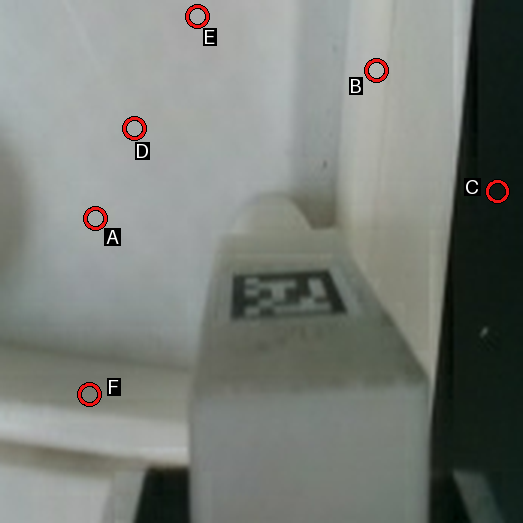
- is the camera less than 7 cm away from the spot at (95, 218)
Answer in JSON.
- {"value": false}
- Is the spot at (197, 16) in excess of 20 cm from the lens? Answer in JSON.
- {"value": false}
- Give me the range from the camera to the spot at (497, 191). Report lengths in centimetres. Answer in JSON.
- {"value_cm": 16.0}
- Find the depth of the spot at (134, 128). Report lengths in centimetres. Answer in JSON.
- {"value_cm": 15.0}
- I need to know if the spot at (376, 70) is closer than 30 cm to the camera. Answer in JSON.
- {"value": true}
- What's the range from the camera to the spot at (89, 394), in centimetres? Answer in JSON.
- {"value_cm": 14.0}
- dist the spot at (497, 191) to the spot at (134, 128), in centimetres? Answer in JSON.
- {"value_cm": 12.0}
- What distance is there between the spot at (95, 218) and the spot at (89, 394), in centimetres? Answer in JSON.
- {"value_cm": 3.2}
